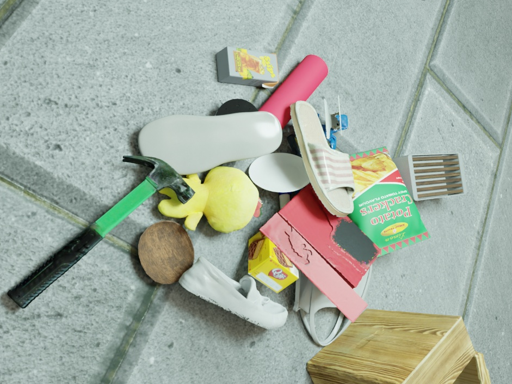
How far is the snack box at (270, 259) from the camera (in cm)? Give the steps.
Edge pixels: (249, 238), (292, 283)
Actual span ≈ 12.4 cm
Span in the image = sqrt((292 - 249)^2 + (283 - 238)^2) = 62 px
Focal length ≈ 500 px
Depth = focal length * actual span / span in the image = 500 * 12.4 / 62 = 100.0 cm
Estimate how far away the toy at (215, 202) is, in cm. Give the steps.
Edge pixels: (160, 213), (255, 185)
Actual span ≈ 18.8 cm
Span in the image = sqrt((255 - 160)^2 + (213 - 185)^2) = 99 px
Depth = focal length * actual span / span in the image = 500 * 18.8 / 99 = 94.9 cm
